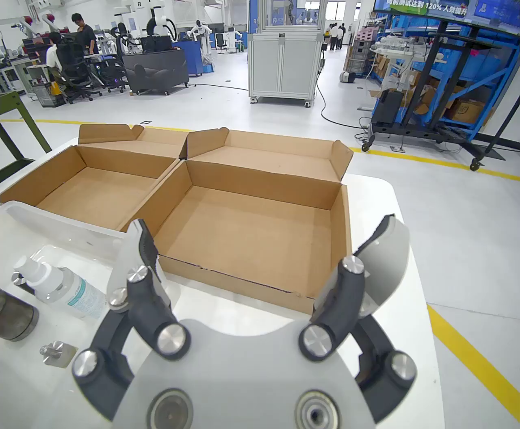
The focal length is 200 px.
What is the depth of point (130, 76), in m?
3.20
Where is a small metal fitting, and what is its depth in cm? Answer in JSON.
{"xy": [54, 350], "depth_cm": 19.2}
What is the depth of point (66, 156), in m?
0.47
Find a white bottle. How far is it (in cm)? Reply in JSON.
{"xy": [61, 286], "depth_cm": 19.6}
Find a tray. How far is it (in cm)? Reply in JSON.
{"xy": [61, 228], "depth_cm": 27.8}
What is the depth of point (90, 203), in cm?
41.6
